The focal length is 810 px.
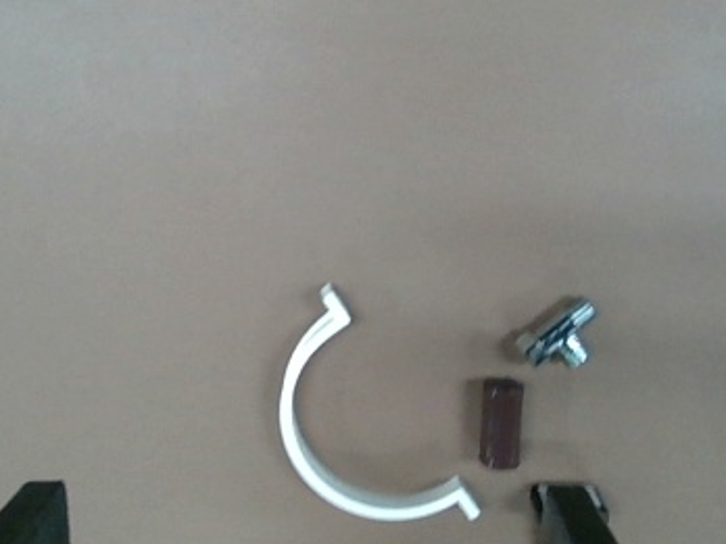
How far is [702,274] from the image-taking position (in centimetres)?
59.2

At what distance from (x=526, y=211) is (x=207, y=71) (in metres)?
0.245

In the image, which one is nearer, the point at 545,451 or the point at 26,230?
the point at 26,230

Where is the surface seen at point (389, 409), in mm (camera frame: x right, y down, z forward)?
(19, 100, 601)

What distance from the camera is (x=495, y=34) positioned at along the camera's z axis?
1.815 feet

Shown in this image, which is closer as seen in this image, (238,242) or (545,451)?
(238,242)

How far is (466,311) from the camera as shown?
590 millimetres

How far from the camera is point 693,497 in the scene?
0.625 m

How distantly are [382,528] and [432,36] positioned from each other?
36.3 centimetres

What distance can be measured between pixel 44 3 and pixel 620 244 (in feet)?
1.434

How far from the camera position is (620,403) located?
1.996 ft

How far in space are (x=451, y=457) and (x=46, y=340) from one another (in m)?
0.307

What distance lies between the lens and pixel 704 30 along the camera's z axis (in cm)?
55.8

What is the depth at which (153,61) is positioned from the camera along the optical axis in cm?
54.7

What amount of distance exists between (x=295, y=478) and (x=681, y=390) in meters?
0.295

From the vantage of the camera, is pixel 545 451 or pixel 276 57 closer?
pixel 276 57

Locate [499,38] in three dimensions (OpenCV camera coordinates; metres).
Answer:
(0.095, -0.163, 0.554)

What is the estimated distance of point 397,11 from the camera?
0.547m

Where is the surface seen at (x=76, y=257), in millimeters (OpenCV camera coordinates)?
(-203, -11, 571)

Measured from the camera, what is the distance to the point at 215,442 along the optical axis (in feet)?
1.972

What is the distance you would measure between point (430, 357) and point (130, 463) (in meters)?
0.234
